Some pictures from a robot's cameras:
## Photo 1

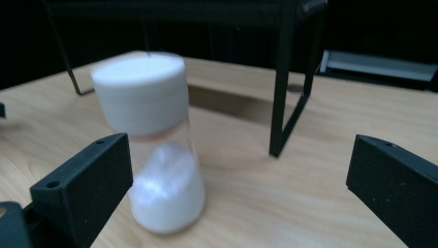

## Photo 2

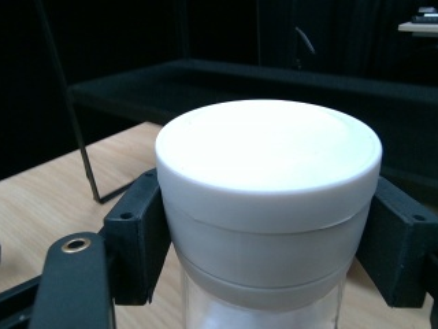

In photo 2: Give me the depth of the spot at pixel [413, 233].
Somewhere near 6.5 cm.
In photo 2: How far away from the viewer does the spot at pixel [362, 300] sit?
The camera is 29.7 cm from the spot at pixel [362, 300].
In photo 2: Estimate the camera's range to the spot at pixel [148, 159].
The camera is 58.5 cm from the spot at pixel [148, 159].
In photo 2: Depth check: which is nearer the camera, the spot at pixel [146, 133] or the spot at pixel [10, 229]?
Closer: the spot at pixel [10, 229]
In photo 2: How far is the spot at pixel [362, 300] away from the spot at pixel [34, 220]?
Approximately 44.4 cm.
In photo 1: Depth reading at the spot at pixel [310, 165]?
Estimated at 23.5 cm.
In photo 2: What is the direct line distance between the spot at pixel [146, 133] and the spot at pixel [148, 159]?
They're about 12.9 cm apart.
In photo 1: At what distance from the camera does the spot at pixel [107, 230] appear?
I'd estimate 18.0 cm.
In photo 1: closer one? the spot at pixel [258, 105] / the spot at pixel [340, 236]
That's the spot at pixel [340, 236].
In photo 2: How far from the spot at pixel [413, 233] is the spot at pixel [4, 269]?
About 43.8 cm.
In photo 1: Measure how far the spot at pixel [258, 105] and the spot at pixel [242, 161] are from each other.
My estimate is 13.8 cm.
